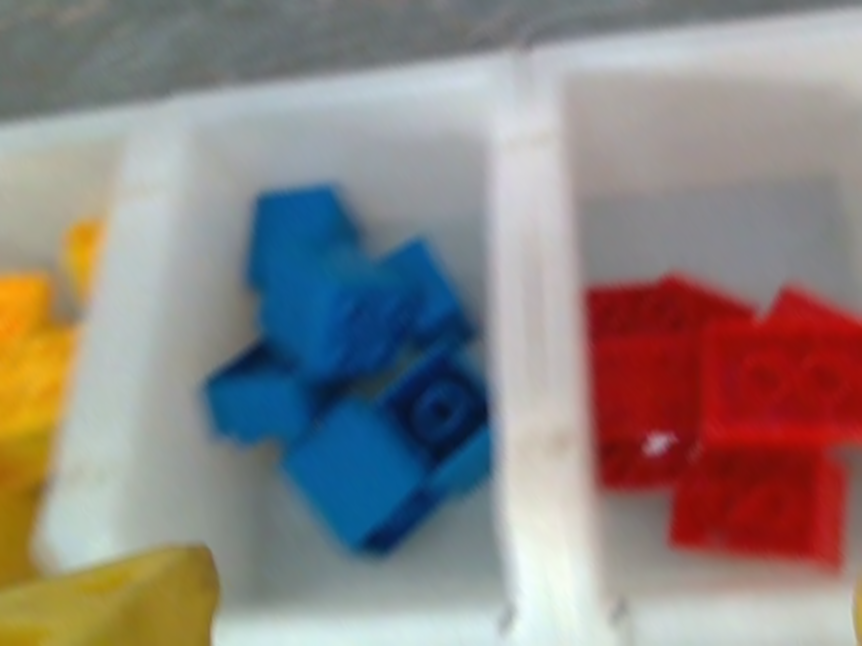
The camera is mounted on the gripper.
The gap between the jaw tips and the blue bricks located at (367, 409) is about 0.152 m.
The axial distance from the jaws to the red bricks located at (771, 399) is 0.096 m.
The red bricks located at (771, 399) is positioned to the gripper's right.
